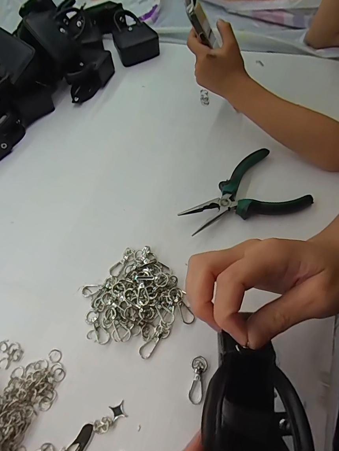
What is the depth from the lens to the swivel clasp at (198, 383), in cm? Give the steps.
Opposite edges: (200, 355), (195, 405)
Real size across the view ≈ 4.7 cm
Size in pixels = √((200 - 195)² + (405 - 355)²) = 50 px
Focal length ≈ 270 px
Distance from the camera = focal length × real size / size in pixels = 270 × 4.7 / 50 = 25.4 cm
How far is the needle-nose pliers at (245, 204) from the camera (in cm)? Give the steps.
Opposite edges: (181, 216), (261, 148)
Real size across the view ≈ 13.2 cm
Size in pixels = √((261 - 181)² + (216 - 148)²) = 105 px
Distance from the camera = focal length × real size / size in pixels = 270 × 13.2 / 105 = 33.9 cm
